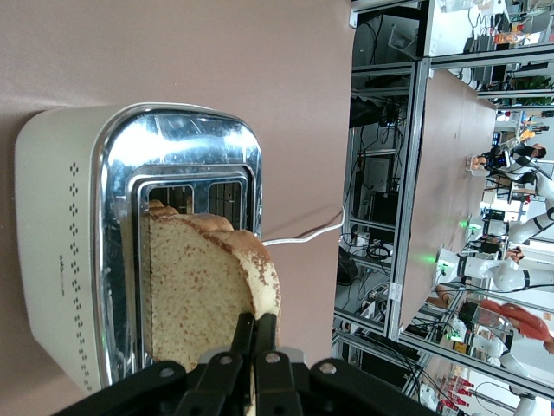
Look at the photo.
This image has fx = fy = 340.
Prompt: Could you estimate how far the spot at pixel column 195, row 380 is from the camera? Measure in centimeters. Round it. Number only.
Response: 11

Prompt: Find the bread. Give the pixel, then the depth in centimeters. (Use "skip" if it's out of view.)
Response: column 196, row 286, 18 centimetres

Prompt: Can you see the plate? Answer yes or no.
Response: no

Prompt: Which has the lower depth value, the spot at pixel column 78, row 210 or the spot at pixel column 435, row 269?
Response: spot at pixel column 78, row 210

